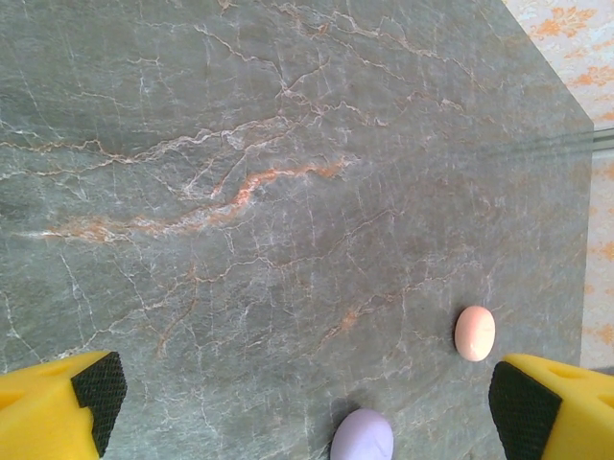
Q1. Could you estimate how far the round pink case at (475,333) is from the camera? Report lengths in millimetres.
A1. ~329 millimetres

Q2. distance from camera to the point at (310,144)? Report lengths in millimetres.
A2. ~230 millimetres

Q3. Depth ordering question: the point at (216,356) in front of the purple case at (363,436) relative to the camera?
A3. yes

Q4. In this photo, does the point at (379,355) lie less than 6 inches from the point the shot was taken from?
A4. no

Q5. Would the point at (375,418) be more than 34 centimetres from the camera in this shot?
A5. no

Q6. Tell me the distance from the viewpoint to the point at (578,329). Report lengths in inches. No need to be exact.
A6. ~23 inches

